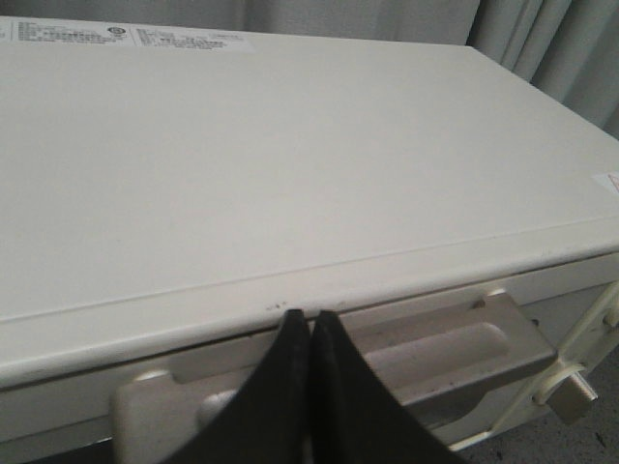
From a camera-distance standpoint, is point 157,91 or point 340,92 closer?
point 157,91

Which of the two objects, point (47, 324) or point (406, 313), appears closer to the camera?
point (47, 324)

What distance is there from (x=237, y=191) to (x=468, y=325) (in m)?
0.090

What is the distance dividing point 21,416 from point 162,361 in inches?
1.26

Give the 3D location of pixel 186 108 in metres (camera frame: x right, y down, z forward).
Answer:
(-0.057, -0.048, 0.218)

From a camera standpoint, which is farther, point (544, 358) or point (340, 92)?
point (340, 92)

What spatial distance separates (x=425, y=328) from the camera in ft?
0.480

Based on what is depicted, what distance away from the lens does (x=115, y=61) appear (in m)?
0.248

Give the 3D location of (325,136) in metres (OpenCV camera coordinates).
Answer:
(0.007, -0.035, 0.219)

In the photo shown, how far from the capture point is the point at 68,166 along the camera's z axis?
16.8 cm

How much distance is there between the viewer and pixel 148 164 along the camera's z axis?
17.7 cm

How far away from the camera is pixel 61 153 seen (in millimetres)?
175

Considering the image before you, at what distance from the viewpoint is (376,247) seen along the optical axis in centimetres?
15.5

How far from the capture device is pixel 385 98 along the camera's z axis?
0.883ft

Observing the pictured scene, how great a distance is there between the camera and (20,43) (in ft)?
0.807

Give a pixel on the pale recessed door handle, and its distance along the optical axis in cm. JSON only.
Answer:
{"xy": [426, 353], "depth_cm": 13.5}

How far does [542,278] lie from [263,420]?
0.464 ft

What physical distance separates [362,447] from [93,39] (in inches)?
10.65
